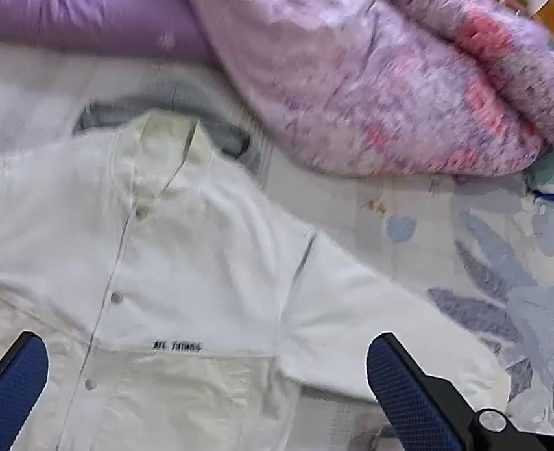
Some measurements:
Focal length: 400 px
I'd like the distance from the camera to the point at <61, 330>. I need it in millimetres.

456 mm

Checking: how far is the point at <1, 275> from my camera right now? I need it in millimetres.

455 mm

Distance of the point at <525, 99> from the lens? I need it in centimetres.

67.2 cm

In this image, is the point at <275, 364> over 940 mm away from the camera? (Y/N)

N

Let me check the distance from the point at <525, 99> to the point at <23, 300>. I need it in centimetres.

94.6 cm

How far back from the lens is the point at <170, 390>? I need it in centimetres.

47.0 cm

